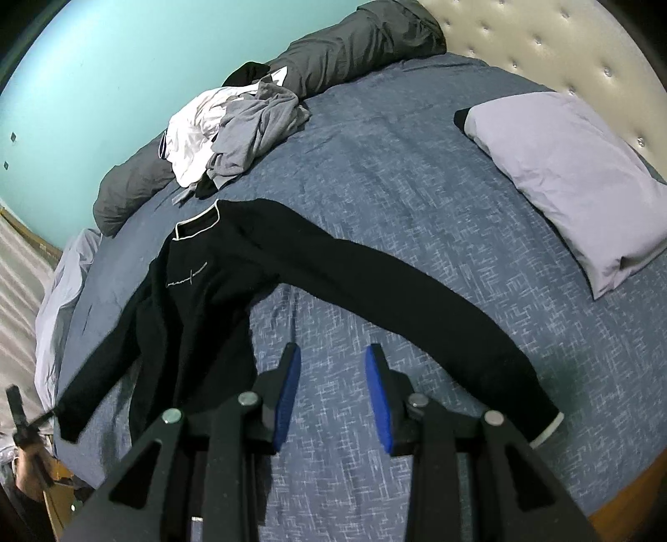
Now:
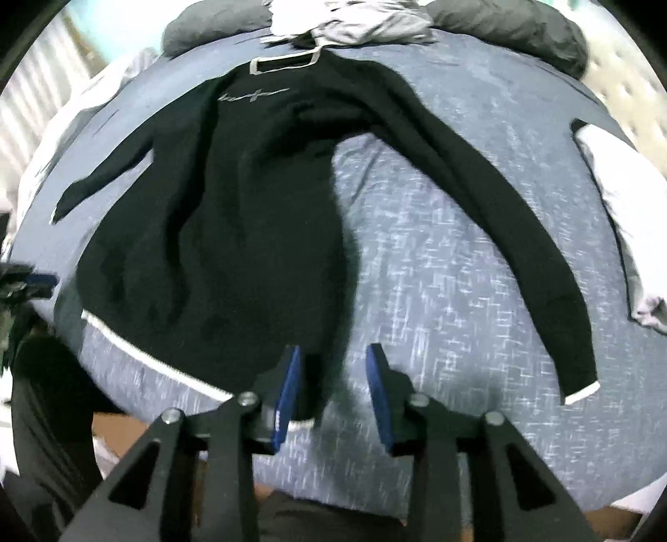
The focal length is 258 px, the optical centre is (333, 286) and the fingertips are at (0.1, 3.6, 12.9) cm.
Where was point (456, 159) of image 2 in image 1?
[356, 271]
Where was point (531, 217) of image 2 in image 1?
[442, 288]
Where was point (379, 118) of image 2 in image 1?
[284, 263]
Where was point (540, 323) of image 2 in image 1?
[480, 392]
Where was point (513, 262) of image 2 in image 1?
[436, 351]
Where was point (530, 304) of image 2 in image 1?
[465, 380]
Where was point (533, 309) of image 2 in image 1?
[469, 384]
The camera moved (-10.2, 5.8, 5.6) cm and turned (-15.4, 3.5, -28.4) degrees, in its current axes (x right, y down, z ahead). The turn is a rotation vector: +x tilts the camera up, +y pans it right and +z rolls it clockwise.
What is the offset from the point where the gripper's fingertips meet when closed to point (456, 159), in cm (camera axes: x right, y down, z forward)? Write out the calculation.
In image 1: (356, 271)
Lens distortion: too large to triangulate
Estimated depth: about 21.2 cm
Right of the camera: about 12.2 cm
Down from the camera: about -12.7 cm
From the fingertips = (right, down, depth) - fingertips = (12.2, -12.7, 21.2) - (0.1, 3.6, 12.9) = (12.1, -16.3, 8.3) cm
Between the fingers? no
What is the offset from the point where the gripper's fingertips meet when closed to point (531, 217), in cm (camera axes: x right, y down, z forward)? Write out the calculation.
In image 1: (442, 288)
Lens distortion: too large to triangulate
Estimated depth: about 18.7 cm
Right of the camera: about 19.1 cm
Down from the camera: about -6.6 cm
From the fingertips = (right, down, depth) - fingertips = (19.1, -6.6, 18.7) - (0.1, 3.6, 12.9) = (19.0, -10.2, 5.8) cm
Between the fingers? no
